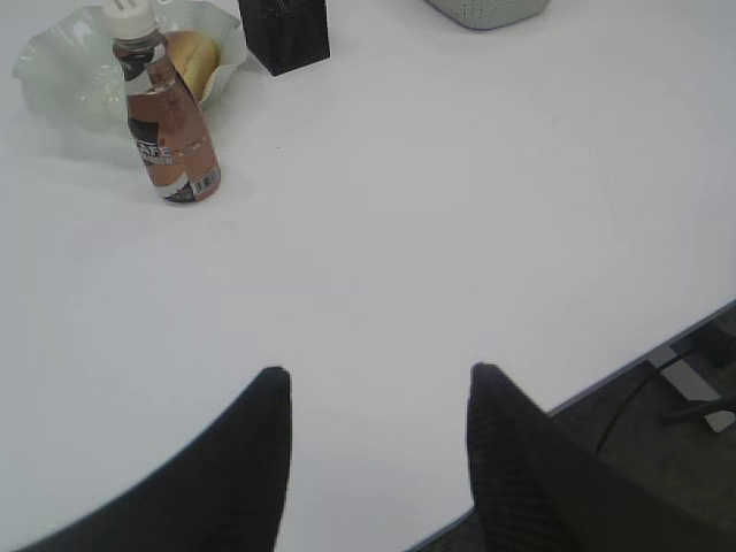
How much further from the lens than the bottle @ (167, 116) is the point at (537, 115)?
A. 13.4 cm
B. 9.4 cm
A
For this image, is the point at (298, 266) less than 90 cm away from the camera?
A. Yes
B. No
A
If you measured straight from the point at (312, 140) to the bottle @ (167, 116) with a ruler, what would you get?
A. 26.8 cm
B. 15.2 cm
B
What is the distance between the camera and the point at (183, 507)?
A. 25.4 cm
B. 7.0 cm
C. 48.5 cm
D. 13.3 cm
B
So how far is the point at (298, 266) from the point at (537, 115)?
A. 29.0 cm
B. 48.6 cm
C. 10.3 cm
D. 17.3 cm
A
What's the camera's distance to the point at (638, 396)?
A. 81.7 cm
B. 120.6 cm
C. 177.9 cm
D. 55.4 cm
B
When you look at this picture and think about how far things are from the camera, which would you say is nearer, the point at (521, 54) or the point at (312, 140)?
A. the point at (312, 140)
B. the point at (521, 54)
A
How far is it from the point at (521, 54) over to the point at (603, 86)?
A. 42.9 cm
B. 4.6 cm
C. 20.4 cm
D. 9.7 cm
D
